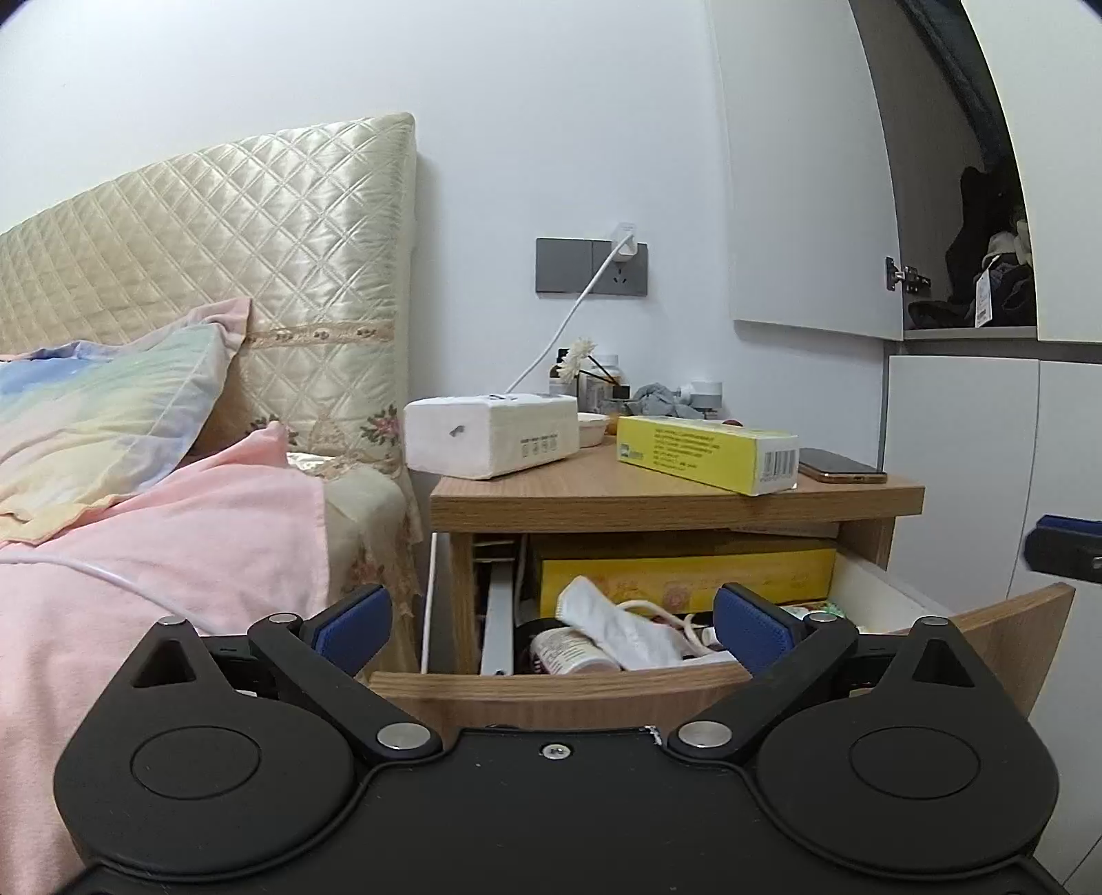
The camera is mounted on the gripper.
If the image were mistakenly rotated a full 360 degrees, which side of centre would the phone land on, right or left?
right

In a mirror-image copy of this photo, is the face mask to the left or right of the phone?
right

